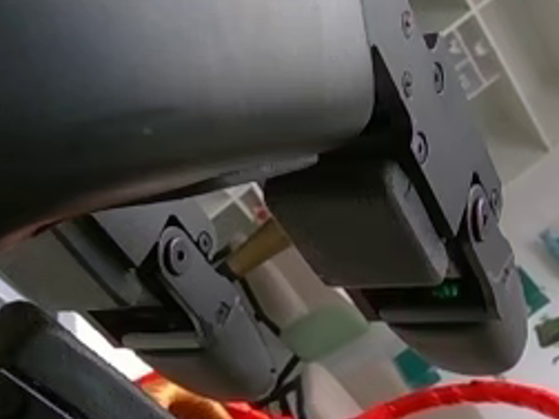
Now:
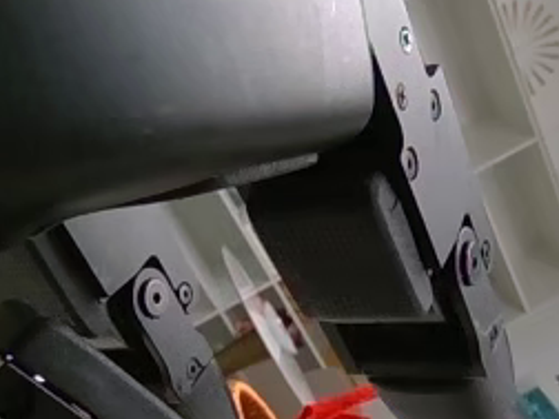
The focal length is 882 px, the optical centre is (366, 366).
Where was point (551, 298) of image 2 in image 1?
out of view
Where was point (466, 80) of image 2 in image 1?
out of view
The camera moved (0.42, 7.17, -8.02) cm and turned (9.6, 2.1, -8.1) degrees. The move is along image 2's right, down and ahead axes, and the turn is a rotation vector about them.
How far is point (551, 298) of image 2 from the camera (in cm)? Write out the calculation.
Same point in image 1: out of view, so can't triangulate
Depth ≈ 454.6 cm
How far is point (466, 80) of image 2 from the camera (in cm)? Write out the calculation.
Same point in image 1: out of view, so can't triangulate
Depth ≈ 428.9 cm
